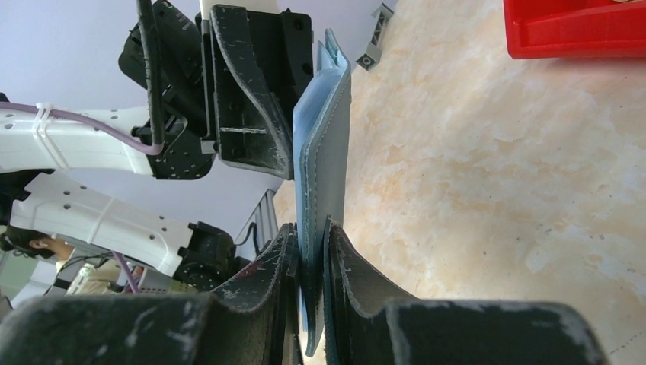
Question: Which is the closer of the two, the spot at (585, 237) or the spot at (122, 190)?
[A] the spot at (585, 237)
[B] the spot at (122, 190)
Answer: A

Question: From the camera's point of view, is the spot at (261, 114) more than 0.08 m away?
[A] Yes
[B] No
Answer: A

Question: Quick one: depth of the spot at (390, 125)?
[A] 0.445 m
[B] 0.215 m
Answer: A

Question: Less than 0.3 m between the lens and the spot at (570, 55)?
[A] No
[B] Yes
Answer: B

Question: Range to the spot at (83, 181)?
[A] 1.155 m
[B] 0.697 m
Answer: B

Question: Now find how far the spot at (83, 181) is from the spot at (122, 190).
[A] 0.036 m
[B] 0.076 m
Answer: B

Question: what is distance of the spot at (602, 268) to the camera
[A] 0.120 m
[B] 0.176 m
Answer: B

